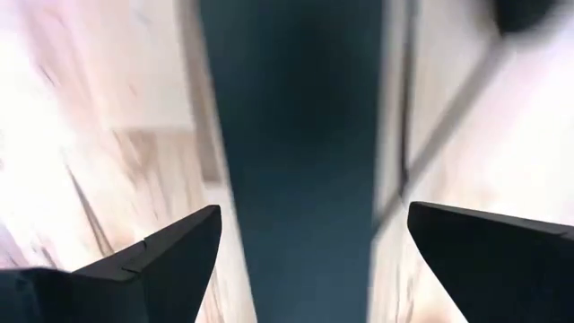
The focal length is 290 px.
pixel (496, 190)/pixel (133, 65) farther from lens:
pixel (496, 190)
distance from camera to pixel (510, 264) (centimetres):
6.7
farther of pixel (203, 267) and pixel (108, 210):
pixel (108, 210)
pixel (464, 104) depth estimate (centimetres):
13.4
pixel (464, 274) z distance from camera (centimetres):
8.0
distance from pixel (464, 104) to pixel (510, 264) (centimetres):
8.9
